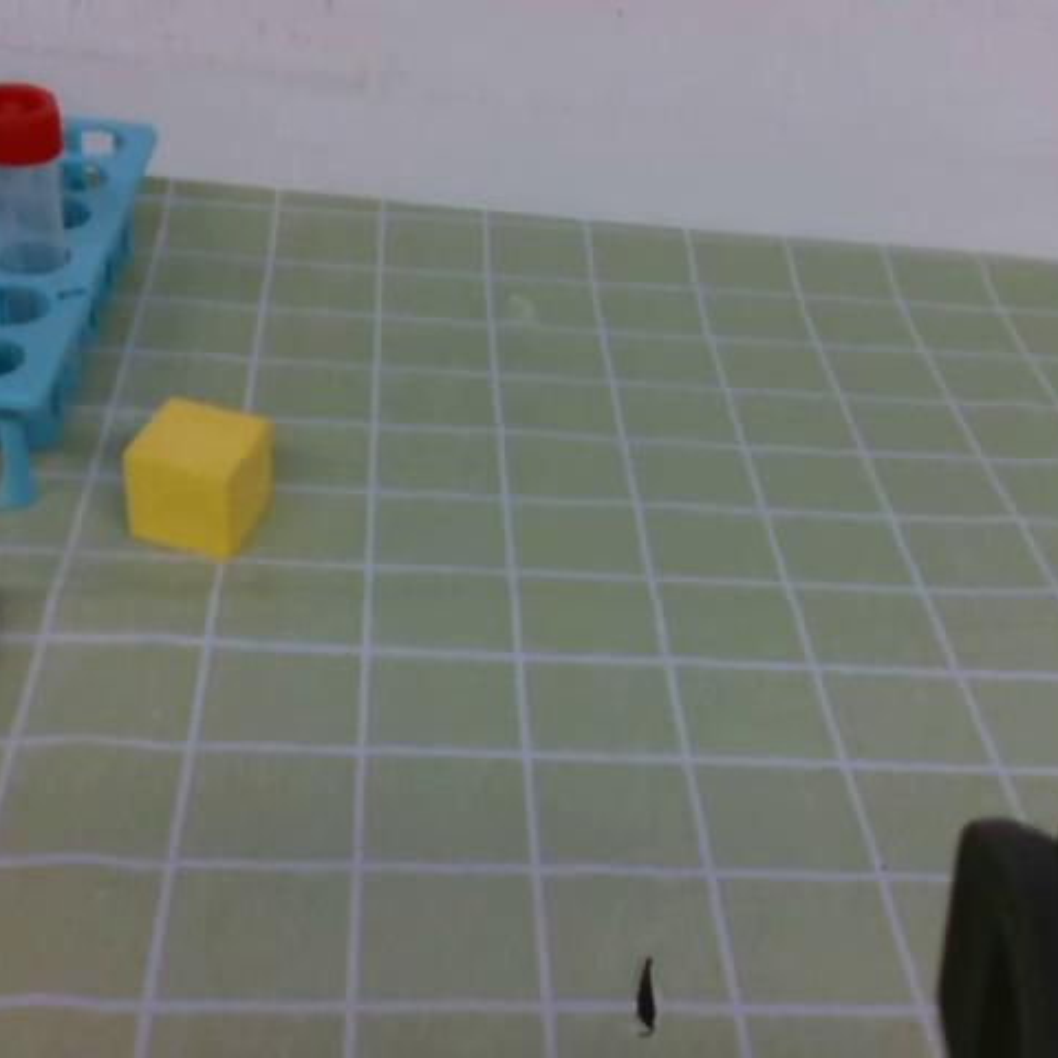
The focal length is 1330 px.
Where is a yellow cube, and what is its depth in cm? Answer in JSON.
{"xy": [197, 463], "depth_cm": 42.0}
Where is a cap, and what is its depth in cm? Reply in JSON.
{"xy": [16, 122], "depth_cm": 42.4}
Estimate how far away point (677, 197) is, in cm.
64.2
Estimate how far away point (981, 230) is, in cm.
65.6
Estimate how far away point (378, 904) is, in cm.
34.7
